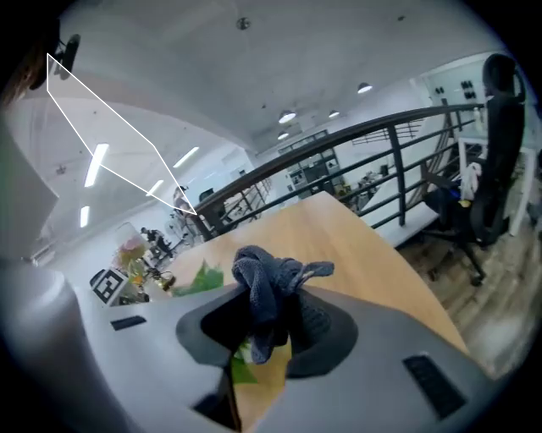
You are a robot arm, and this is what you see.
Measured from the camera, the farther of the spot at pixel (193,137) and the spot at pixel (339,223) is the spot at pixel (193,137).
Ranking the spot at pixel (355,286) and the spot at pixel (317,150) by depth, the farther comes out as the spot at pixel (317,150).
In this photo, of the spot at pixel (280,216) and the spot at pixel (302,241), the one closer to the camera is the spot at pixel (302,241).
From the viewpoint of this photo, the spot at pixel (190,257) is 73 cm away.
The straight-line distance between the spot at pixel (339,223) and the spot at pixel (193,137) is 548 cm.
